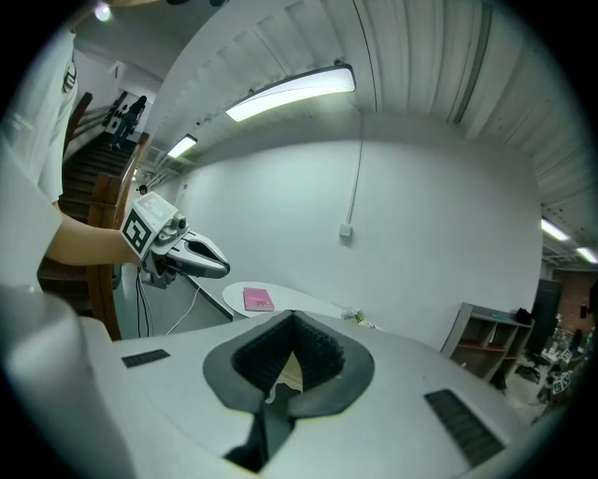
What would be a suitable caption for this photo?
Fisheye gripper view of a white-walled room

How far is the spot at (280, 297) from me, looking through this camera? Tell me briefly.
It's roughly 0.96m from the lens.

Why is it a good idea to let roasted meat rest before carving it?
Resting helps the meat keep more of its juices when it is cut.

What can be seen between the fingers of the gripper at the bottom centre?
Something pale and yellowish, though it's unclear whether it's being held

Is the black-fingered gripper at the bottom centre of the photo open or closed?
Its fingers meet at the far end, so it looks closed or nearly closed, with a small gap between them.

